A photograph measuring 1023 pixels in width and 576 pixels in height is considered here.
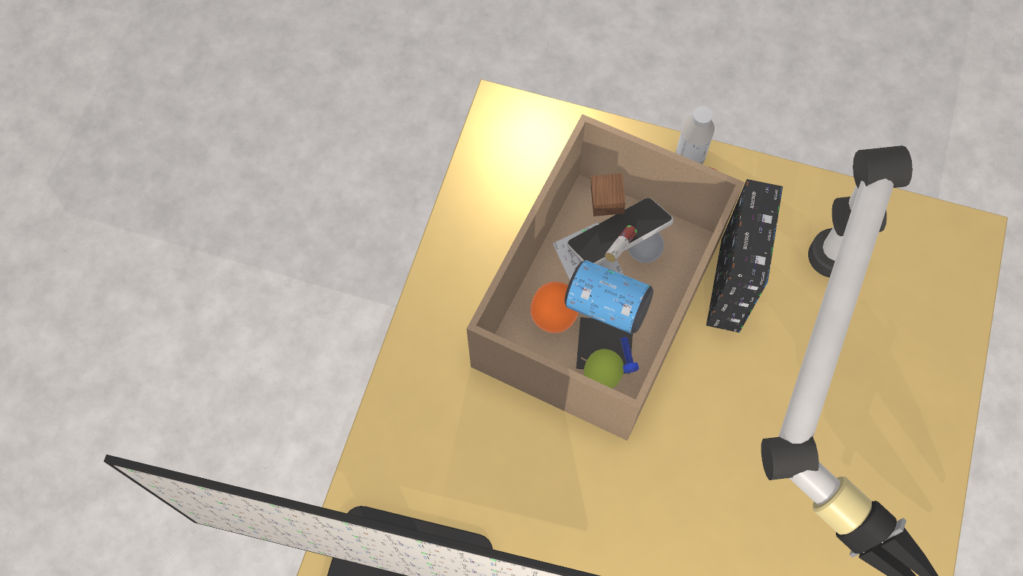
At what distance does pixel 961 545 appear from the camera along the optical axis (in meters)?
2.35

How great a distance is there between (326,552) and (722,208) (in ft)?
2.52

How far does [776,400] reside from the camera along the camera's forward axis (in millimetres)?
1652

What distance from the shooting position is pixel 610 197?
1.63 m

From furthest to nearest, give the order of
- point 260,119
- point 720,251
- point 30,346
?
point 260,119, point 30,346, point 720,251

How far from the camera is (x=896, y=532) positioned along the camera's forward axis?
1.42 meters

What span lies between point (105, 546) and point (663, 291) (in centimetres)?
138.3

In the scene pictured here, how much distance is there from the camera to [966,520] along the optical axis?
7.766 feet

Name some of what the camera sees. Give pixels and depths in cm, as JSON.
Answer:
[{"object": "ball", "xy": [648, 249], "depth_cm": 168.8}, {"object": "bottle", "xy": [696, 135], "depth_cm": 171.2}]

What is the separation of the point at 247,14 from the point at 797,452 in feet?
6.58

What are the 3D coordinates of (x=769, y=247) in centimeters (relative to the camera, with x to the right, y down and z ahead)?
(35.6, -5.6, 152.3)

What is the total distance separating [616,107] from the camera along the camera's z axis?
108.51 inches

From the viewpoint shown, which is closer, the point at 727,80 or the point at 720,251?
the point at 720,251

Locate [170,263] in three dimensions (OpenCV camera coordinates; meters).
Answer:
(-0.804, -0.058, 2.595)

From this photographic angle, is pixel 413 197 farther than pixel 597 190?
Yes

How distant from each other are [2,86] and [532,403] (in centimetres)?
186.3

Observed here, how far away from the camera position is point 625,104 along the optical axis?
9.053ft

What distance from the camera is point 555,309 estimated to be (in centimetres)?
162.6
